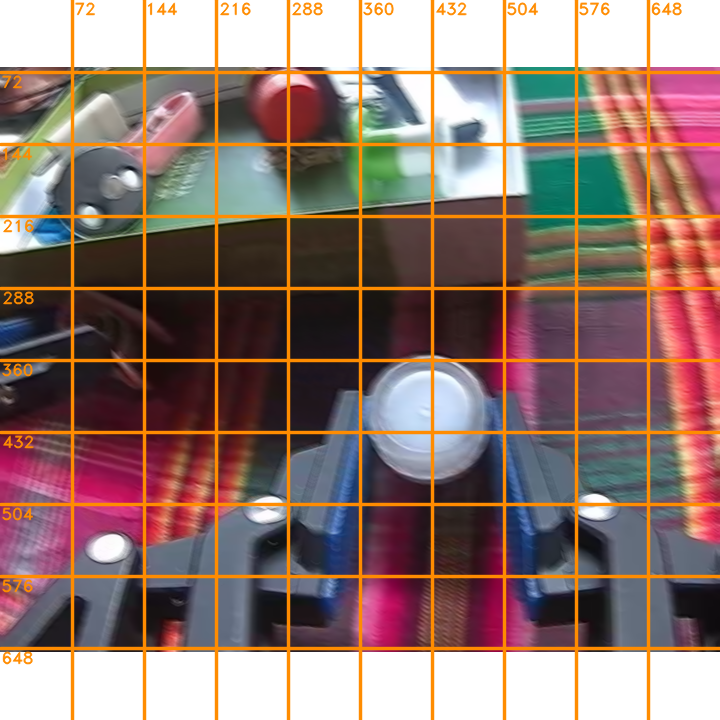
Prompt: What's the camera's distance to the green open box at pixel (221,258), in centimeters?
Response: 15

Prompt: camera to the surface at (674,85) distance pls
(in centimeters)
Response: 18

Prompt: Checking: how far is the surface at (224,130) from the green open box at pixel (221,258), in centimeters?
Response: 11

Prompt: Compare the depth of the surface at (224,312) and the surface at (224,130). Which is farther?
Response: surface at (224,130)

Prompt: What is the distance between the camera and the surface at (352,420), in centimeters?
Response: 11

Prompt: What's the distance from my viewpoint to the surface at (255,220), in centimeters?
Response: 14

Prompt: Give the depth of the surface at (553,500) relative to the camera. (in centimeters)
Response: 8

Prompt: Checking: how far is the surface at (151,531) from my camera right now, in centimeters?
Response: 14

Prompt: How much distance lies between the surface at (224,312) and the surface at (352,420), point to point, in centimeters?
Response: 8

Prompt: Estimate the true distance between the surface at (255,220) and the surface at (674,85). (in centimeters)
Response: 19

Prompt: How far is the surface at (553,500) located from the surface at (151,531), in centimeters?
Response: 11

